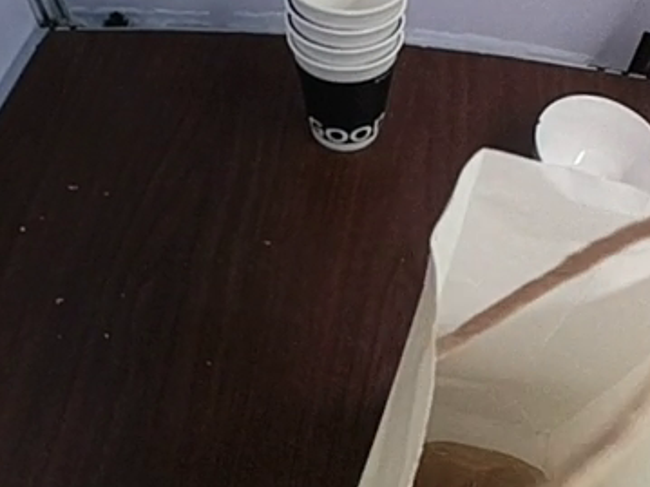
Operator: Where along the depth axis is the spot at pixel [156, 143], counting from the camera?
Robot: 20.9 inches.
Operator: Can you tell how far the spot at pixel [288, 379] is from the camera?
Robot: 16.5 inches.
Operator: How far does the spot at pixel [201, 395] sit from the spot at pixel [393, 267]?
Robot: 6.8 inches.
